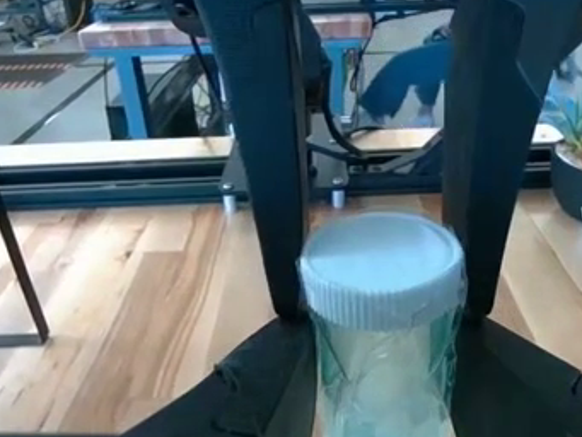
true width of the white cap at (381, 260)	2.7 cm
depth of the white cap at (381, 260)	9.4 cm
